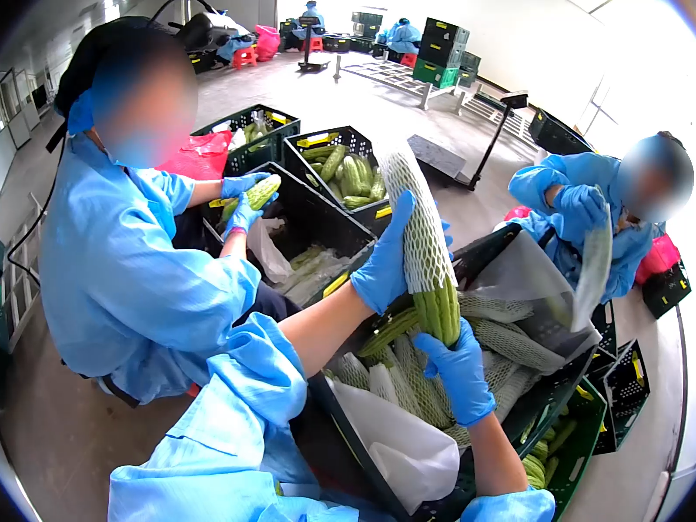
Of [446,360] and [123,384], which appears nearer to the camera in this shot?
[446,360]

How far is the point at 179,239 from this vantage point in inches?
26.68

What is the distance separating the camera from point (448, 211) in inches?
59.11

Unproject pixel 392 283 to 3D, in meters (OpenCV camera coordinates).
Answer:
(0.058, 0.030, 0.352)

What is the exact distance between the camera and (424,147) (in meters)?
1.648

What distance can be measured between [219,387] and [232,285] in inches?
9.53

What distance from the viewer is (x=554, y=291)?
50.7 centimetres

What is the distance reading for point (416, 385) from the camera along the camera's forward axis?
57.5 cm

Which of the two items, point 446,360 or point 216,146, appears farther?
point 216,146

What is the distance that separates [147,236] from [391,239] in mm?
327

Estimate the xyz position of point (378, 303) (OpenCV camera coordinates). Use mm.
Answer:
(40, 56, 350)

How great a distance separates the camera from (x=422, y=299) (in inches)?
13.01

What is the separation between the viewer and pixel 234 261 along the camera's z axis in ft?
1.596

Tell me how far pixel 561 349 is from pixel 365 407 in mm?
522

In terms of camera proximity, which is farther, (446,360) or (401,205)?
(401,205)

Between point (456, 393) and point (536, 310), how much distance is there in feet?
1.592

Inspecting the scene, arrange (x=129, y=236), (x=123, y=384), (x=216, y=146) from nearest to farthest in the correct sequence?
(x=129, y=236) < (x=123, y=384) < (x=216, y=146)

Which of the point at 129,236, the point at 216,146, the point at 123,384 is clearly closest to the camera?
the point at 129,236

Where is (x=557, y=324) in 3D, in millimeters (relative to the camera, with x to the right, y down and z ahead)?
(552, 164, 531)

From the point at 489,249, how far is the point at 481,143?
1.972 meters

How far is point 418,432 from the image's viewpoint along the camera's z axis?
1.216 feet

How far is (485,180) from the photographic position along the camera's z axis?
1.662 meters

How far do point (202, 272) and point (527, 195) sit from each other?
733 mm
